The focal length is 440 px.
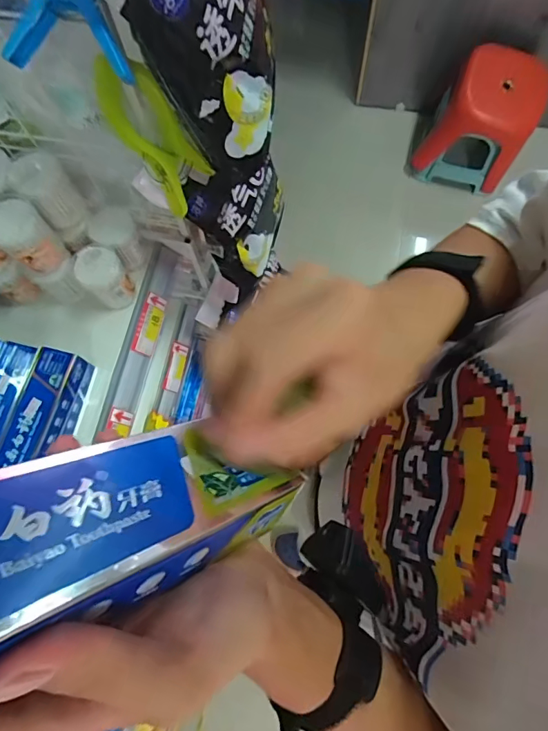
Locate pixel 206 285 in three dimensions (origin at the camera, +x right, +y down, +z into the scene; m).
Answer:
(-0.113, -0.135, 0.743)

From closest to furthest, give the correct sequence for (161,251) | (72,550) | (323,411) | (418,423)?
(72,550), (323,411), (418,423), (161,251)

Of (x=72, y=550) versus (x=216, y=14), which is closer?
(x=72, y=550)

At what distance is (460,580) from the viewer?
255 millimetres

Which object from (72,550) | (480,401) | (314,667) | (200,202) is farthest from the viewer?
(200,202)

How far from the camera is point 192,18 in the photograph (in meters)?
0.332

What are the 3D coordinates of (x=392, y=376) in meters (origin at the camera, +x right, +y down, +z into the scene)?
(0.059, 0.006, 0.219)

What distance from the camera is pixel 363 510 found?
0.357 m

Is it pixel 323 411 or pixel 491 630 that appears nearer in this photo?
pixel 323 411

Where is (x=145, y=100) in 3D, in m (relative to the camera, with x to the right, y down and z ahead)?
(-0.123, -0.252, 0.422)

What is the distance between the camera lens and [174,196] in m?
0.482

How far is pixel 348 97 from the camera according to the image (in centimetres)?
201.3

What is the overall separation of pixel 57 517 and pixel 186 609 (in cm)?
6.1

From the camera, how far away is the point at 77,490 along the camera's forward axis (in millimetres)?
159

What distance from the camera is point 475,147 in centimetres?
163.3

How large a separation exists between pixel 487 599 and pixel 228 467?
0.524 feet

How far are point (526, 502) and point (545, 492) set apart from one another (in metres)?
0.014

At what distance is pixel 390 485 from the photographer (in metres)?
0.337

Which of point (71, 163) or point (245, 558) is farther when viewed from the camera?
point (71, 163)

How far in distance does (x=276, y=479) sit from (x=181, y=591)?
0.062 metres

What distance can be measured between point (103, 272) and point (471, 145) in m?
1.584

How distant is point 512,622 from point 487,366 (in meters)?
0.142

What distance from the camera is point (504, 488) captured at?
9.72 inches
